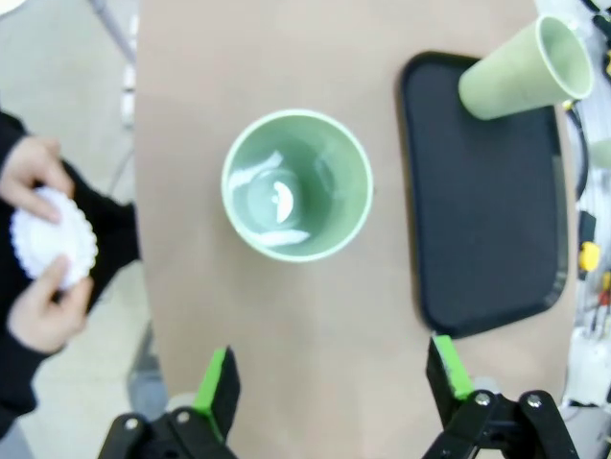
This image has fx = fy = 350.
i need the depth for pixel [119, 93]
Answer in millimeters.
1104 mm.
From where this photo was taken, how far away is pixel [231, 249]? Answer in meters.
0.344 m.
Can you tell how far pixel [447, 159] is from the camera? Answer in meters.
0.380 m.
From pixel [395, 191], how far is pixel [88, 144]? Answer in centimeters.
118.0 cm.
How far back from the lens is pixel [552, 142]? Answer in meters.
0.408 m.
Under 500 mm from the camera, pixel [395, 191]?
Yes.
